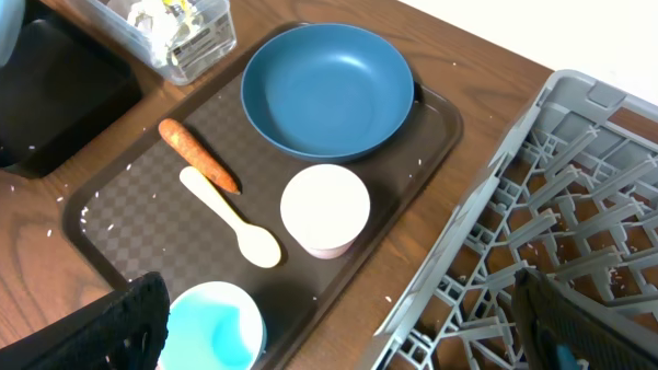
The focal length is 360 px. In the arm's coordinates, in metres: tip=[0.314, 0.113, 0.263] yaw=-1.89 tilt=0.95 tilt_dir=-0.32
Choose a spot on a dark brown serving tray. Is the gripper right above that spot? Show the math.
Dark brown serving tray: pixel (147, 229)
Spot straight below the gripper: (336, 353)
Offset right in the image: about -0.203 m
Offset up in the image: about 0.118 m
Image right, in the arm's axes = (cos(yaw), sin(yaw)) = (cos(-1.89), sin(-1.89)) = (-0.314, -0.949)
Image up, in the arm's axes = (-sin(yaw), cos(yaw)) = (0.949, -0.314)
Move = offset right * image right + offset up * image up = -0.203 * (-0.314, -0.949) + 0.118 * (0.949, -0.314) = (0.176, 0.156) m
Target = tip + move = (0.314, 0.113) + (0.176, 0.156) = (0.490, 0.269) m
Length of the move = sqrt(0.176^2 + 0.156^2) = 0.235 m
Lined up (within 0.02 m)? 0.235 >= 0.02, so no
